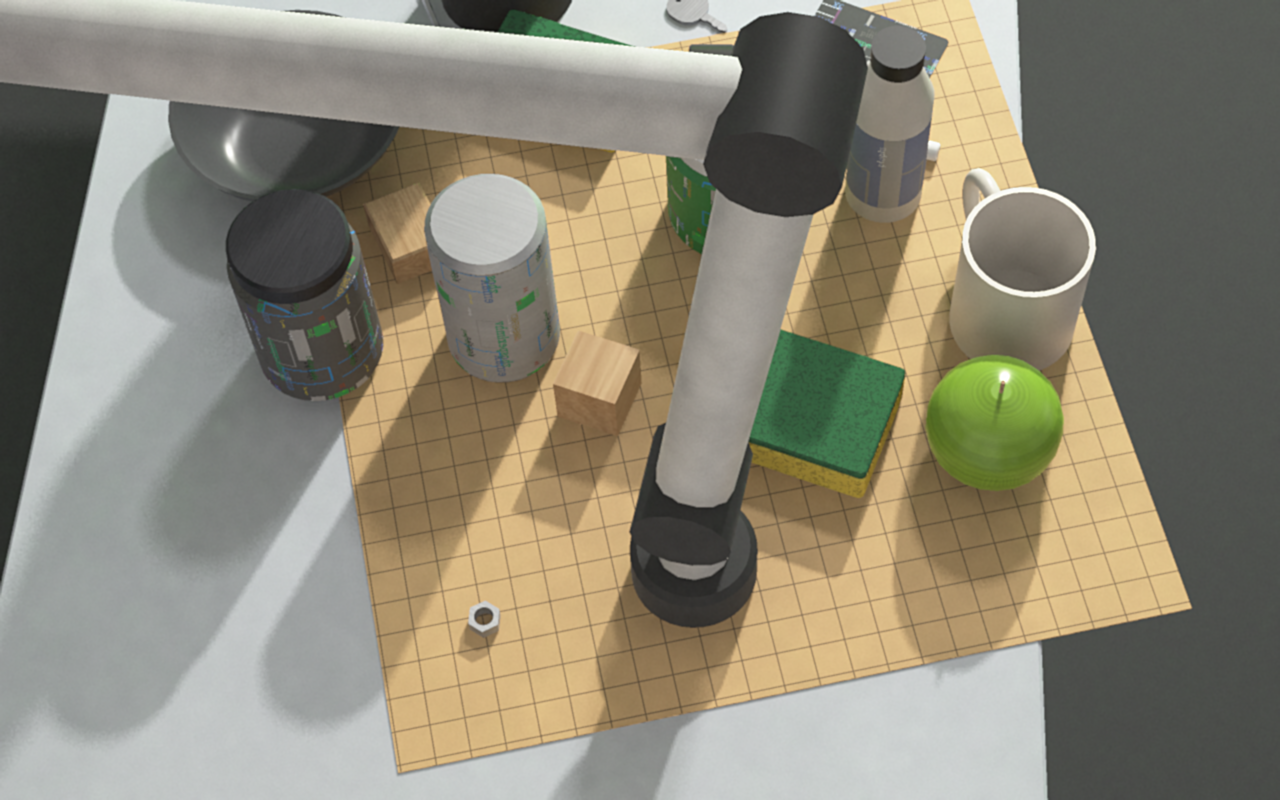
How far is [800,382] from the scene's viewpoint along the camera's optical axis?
1.226m

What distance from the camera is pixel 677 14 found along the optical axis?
139.5cm

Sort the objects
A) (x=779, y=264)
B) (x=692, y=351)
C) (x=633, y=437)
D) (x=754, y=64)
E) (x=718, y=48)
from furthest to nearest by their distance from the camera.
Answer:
(x=718, y=48) > (x=633, y=437) > (x=692, y=351) > (x=779, y=264) > (x=754, y=64)

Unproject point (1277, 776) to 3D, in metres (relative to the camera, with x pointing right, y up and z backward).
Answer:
(0.577, -0.341, -1.977)

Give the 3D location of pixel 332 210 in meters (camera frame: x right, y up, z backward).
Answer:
(-0.167, 0.103, -1.186)

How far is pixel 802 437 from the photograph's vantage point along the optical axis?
3.964 ft

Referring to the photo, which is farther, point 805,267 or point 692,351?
point 805,267

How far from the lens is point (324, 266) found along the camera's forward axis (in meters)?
1.168

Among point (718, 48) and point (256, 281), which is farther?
point (718, 48)

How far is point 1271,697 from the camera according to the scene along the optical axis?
2015mm

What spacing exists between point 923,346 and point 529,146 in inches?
10.90

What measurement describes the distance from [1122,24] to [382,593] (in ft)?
4.851

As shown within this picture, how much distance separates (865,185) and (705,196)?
0.105m

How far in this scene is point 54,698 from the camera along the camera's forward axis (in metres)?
1.180

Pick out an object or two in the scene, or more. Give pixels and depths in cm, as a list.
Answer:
- can [493, 276]: 116.5 cm
- nut [483, 610]: 119.1 cm

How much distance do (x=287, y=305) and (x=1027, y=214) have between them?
1.371 feet

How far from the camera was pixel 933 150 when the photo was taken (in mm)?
1325

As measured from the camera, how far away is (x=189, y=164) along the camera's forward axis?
4.271 feet
